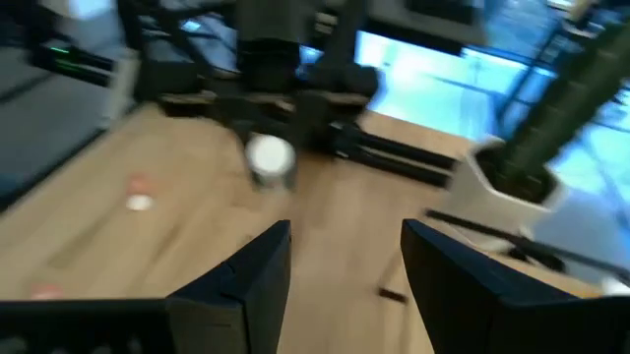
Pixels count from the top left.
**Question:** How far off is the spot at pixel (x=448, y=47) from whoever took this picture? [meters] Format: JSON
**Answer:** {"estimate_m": 0.794}

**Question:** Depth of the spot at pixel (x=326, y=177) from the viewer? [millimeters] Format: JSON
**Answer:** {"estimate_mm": 565}

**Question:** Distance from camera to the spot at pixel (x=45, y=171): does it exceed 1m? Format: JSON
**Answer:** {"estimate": false}

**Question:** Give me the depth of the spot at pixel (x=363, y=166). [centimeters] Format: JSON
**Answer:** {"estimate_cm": 59.9}

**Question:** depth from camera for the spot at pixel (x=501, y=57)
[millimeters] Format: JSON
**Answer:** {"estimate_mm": 2973}

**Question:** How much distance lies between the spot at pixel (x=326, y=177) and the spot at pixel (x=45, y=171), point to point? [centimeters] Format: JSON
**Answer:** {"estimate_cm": 43.9}

